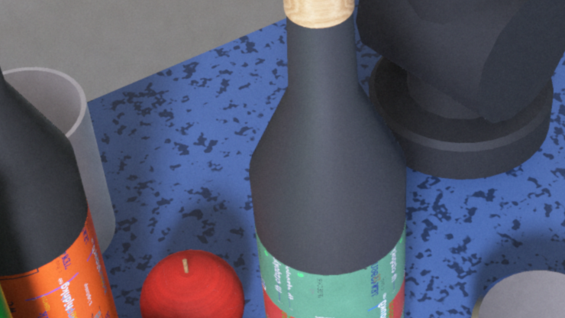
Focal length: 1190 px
Operator: Which is nearer to the camera, would you say: the bottle near <328, 182> or the spot at pixel <515, 308>?
Robot: the bottle near <328, 182>
Operator: How far away does the spot at pixel <90, 205> sit from the point where this was shot?
Robot: 75.5 cm
Operator: What's the camera depth reading for the spot at pixel <60, 73>?
Robot: 74.9 cm
Operator: Is the spot at pixel <61, 253> or the spot at pixel <136, 181> the nearer one?
Robot: the spot at pixel <61, 253>
Operator: Work out how far the spot at pixel <385, 94> is from the camera's viewpoint.
Robot: 82.8 cm
Operator: Find out if the spot at pixel <398, 36> is farther than 160 cm from the camera
Robot: no
